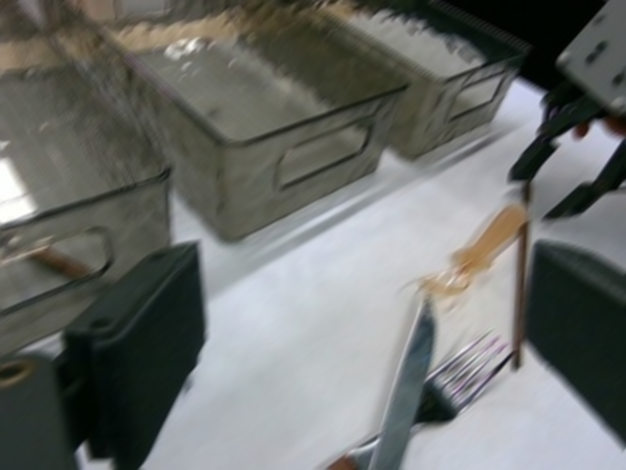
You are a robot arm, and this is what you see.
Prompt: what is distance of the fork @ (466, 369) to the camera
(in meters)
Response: 0.233 metres

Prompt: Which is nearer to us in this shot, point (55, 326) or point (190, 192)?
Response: point (55, 326)

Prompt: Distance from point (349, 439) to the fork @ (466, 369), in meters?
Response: 0.080 metres

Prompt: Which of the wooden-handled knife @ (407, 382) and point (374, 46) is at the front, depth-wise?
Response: the wooden-handled knife @ (407, 382)

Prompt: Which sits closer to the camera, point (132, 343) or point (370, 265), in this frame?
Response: point (132, 343)

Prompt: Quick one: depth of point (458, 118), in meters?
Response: 0.368 metres

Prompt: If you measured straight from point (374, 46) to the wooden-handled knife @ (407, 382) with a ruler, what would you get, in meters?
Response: 0.253 metres

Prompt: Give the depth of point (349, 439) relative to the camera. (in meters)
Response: 0.198 metres

